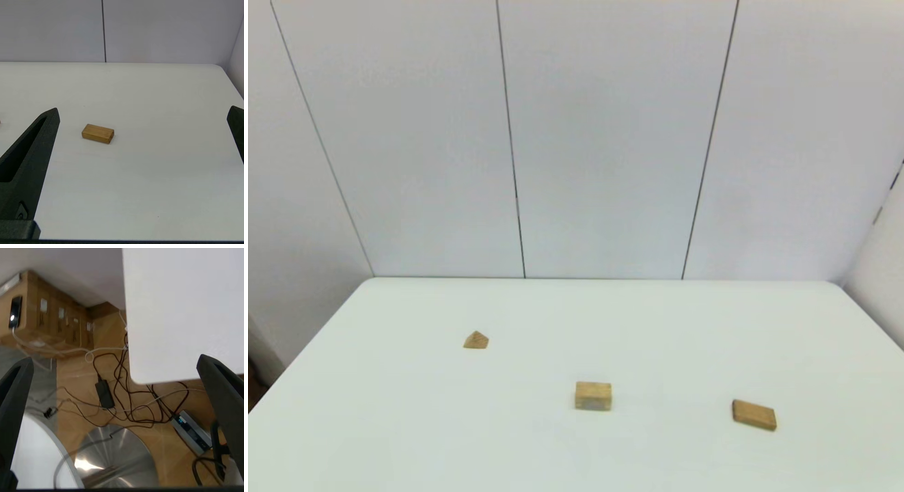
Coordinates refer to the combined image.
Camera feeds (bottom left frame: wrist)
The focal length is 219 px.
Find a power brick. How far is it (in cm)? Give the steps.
Position in the image: (104, 393)
Endpoints: (99, 378), (108, 408)
Apparent span = √((108 − 99)² + (408 − 378)²) = 31 px
Real span ≈ 21.6 cm
Distance from the camera = focal length × real span / apparent span = 219 × 21.6 / 31 = 152.6 cm
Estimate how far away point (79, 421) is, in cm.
155.2
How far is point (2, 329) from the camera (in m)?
1.147
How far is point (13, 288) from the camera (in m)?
1.129
